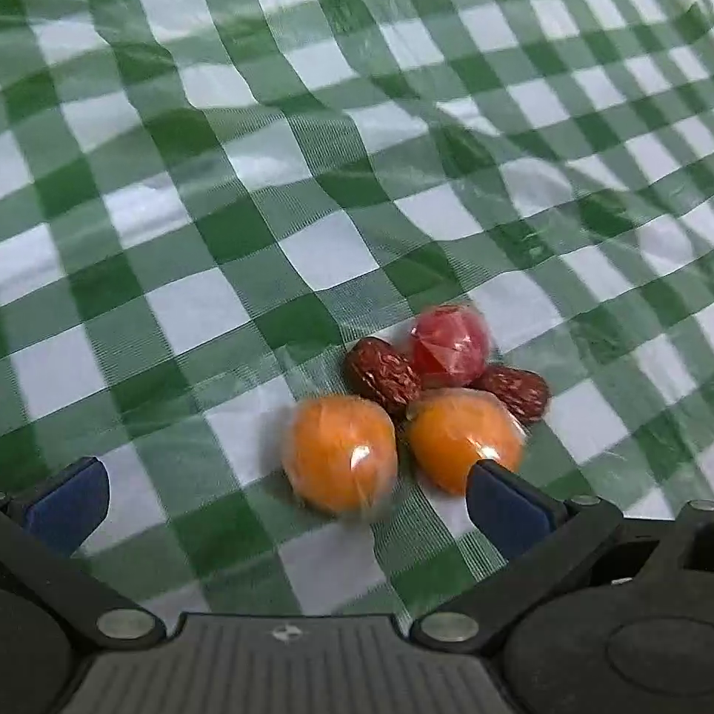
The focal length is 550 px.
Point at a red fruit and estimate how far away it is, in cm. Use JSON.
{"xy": [449, 338], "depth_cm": 19.8}
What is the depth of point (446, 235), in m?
0.242
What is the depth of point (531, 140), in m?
0.281
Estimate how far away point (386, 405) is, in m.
0.200
